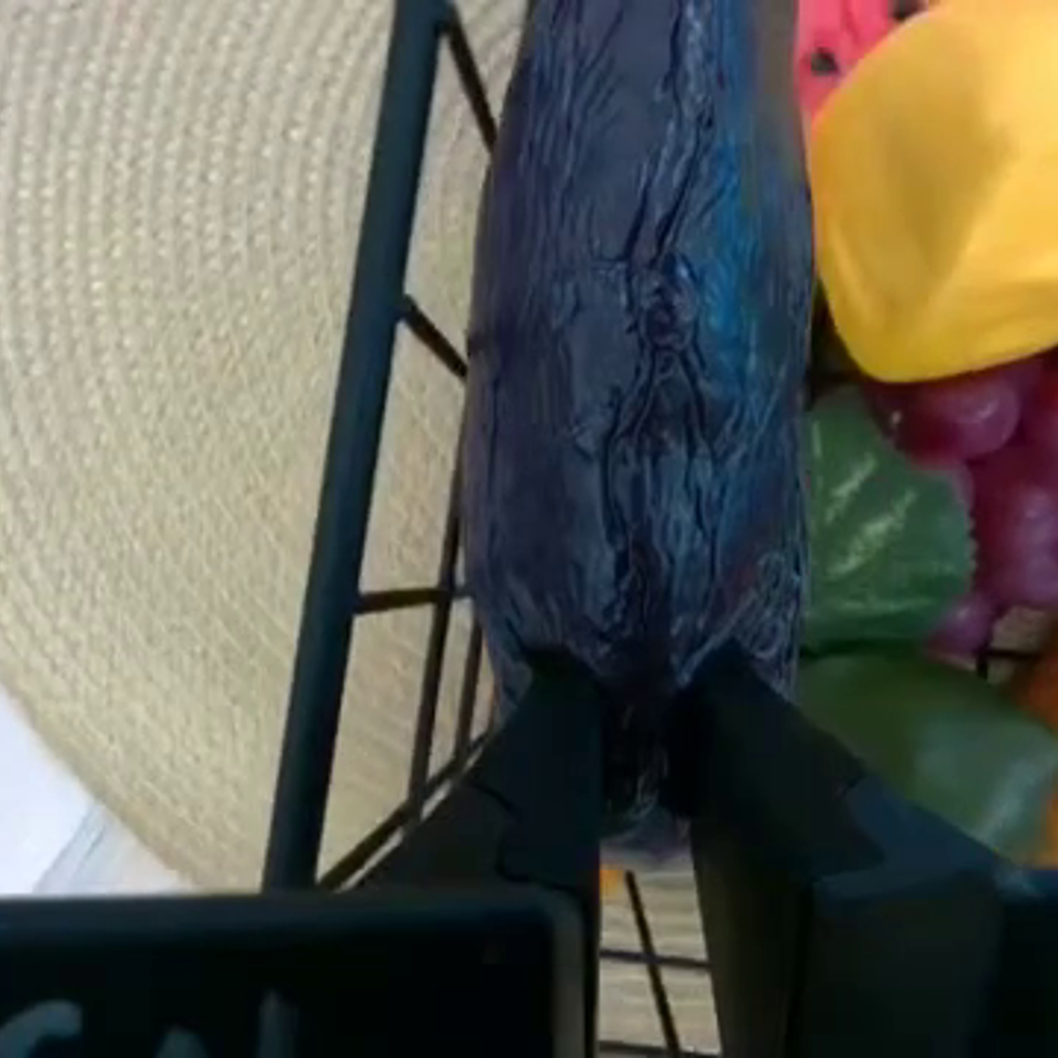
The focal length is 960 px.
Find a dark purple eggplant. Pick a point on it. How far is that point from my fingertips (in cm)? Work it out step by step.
Where the fingertips would meet: pixel (626, 704), depth ≈ 11.0 cm
Dark purple eggplant: pixel (636, 351), depth ≈ 9.6 cm
Forward = object depth - fingertip depth = 9.6 - 11.0 = -1.4 cm
Right of the fingertips ≈ 0.0 cm
Down from the fingertips ≈ -3.8 cm
Total distance = sqrt(forward^2 + right^2 + down^2) = sqrt((-1.4)^2 + 0.0^2 + (-3.8)^2) = 4.0 cm
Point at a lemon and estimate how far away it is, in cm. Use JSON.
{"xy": [1000, 177], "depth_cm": 13.4}
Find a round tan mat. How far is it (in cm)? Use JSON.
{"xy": [119, 442], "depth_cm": 20.7}
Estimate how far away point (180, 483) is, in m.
0.209
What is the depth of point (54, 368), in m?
0.206
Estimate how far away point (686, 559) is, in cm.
9.7
